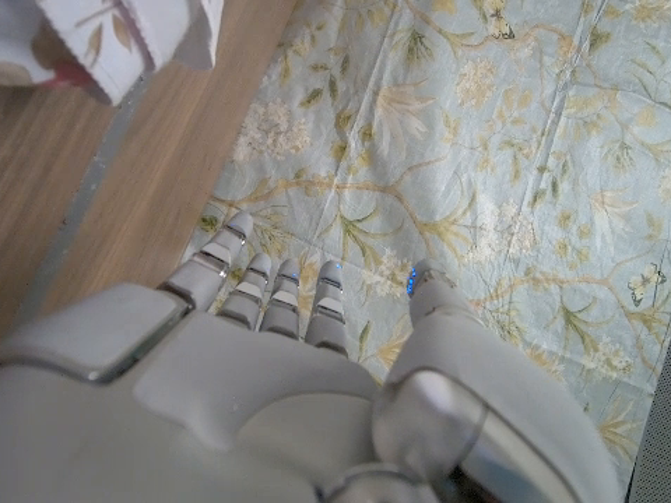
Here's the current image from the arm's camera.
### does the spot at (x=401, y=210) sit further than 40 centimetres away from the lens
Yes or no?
Yes

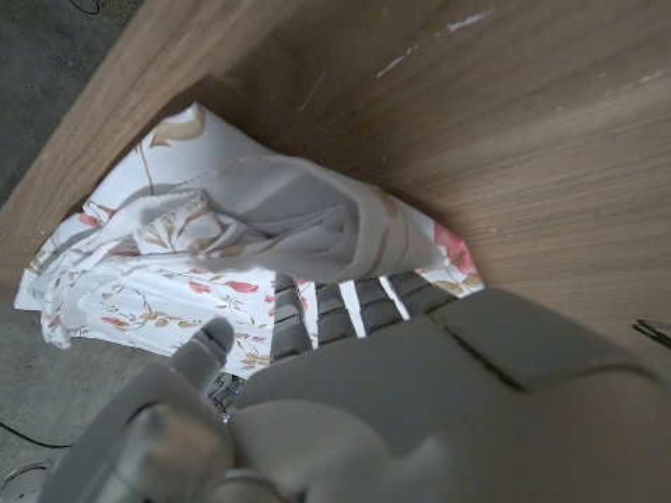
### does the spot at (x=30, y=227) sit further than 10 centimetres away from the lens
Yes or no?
Yes

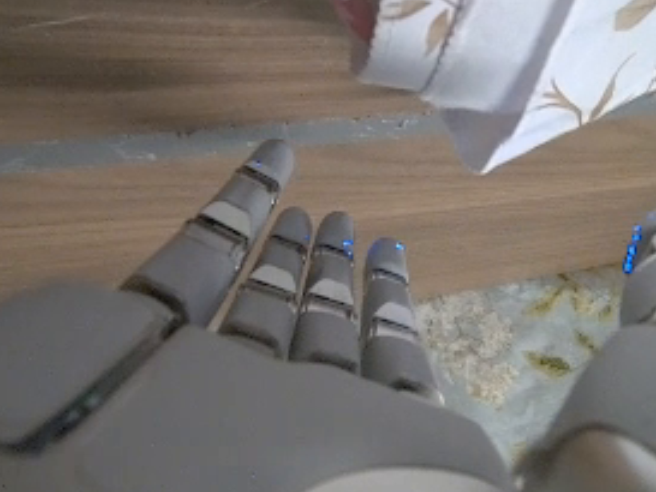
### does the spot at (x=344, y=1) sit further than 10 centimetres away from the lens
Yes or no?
Yes

